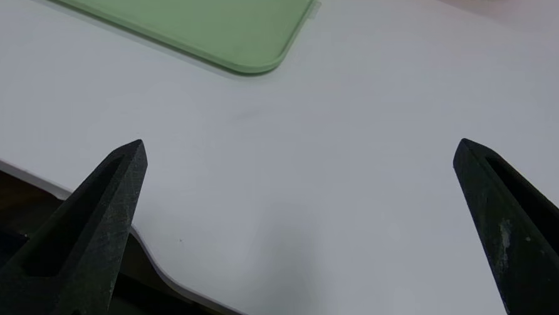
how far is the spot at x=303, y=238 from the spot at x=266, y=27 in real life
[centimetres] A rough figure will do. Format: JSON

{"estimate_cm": 20}

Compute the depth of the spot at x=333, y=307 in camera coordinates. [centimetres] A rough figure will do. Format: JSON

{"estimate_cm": 24}

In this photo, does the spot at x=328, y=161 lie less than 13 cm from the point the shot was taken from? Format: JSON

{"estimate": false}

